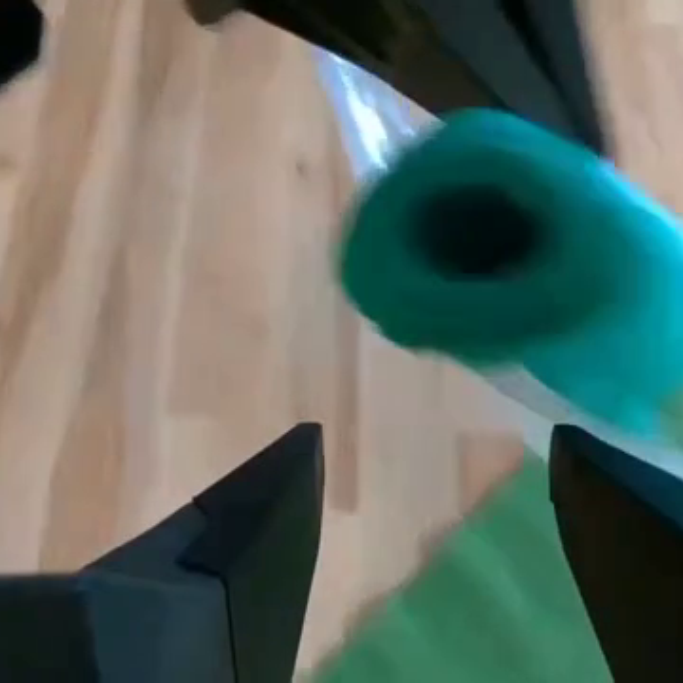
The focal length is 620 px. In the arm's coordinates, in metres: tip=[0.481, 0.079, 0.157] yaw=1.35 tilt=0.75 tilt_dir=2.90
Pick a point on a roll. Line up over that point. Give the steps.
Roll: pixel (524, 268)
Spot straight below the gripper: (400, 534)
Error right in the image ≈ 0.010 m
Error up in the image ≈ 0.023 m
Image right, in the arm's axes = (cos(yaw), sin(yaw)) = (cos(1.35), sin(1.35)) = (0.219, 0.976)
Image up, in the arm's axes = (-sin(yaw), cos(yaw)) = (-0.976, 0.219)
Move = error right × image right + error up × image up = 0.010 × (0.219, 0.976) + 0.023 × (-0.976, 0.219) = (-0.020, 0.015) m
Target = tip + move = (0.481, 0.079) + (-0.020, 0.015) = (0.461, 0.094) m
Distance to move = √((-0.020)² + 0.015²) = 0.025 m
Lined up before the move (within 0.02 m)? 0.025 ≥ 0.02, so no
